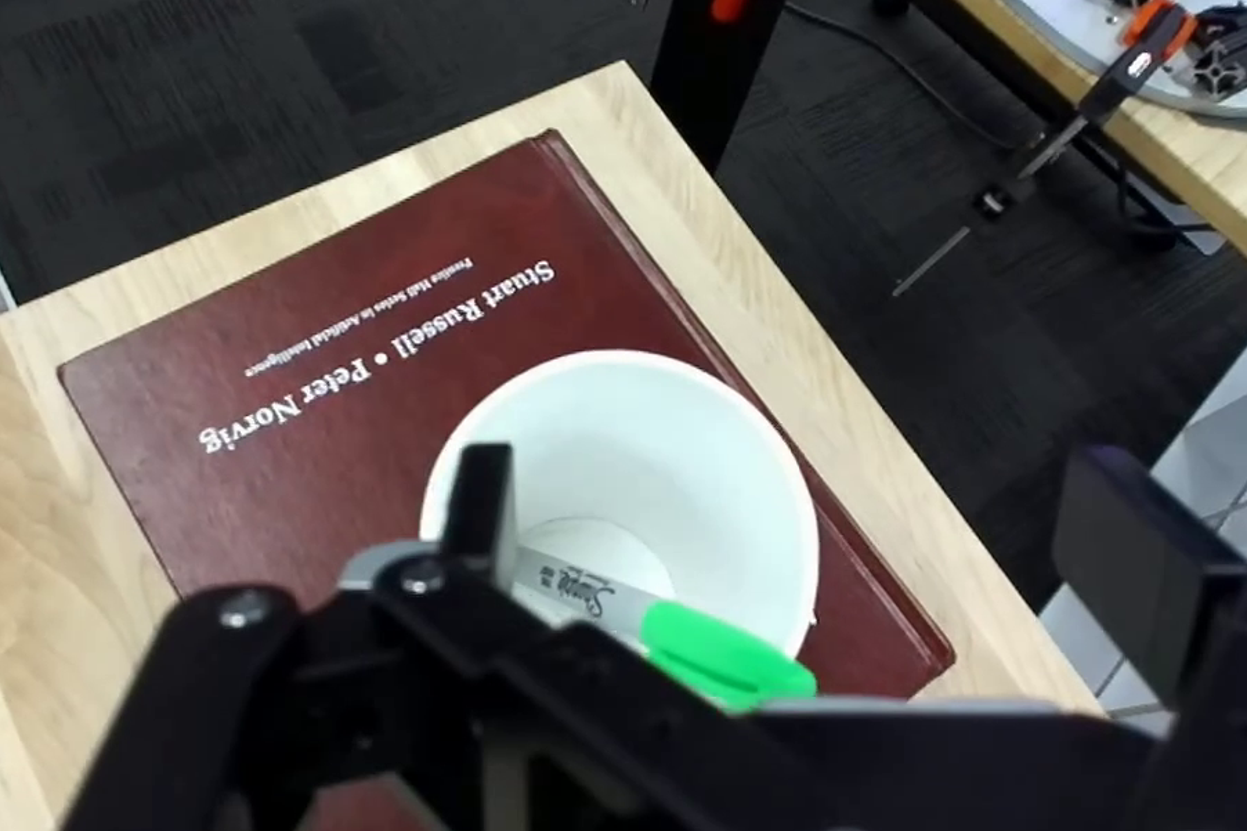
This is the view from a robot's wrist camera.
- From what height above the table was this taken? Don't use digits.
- Three hundred sixty millimetres.
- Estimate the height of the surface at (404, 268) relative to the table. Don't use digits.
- Thirty-eight millimetres.
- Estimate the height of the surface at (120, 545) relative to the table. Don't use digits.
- Zero millimetres.
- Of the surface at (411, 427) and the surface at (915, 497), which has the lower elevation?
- The surface at (915, 497).
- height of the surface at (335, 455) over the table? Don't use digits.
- Thirty-seven millimetres.
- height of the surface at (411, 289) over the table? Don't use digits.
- Thirty-seven millimetres.
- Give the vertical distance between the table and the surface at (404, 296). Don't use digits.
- Thirty-eight millimetres.
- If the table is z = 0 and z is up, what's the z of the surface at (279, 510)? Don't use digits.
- Thirty-seven millimetres.
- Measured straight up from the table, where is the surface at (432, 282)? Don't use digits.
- Thirty-eight millimetres.
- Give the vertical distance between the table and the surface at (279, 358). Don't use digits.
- Thirty-seven millimetres.
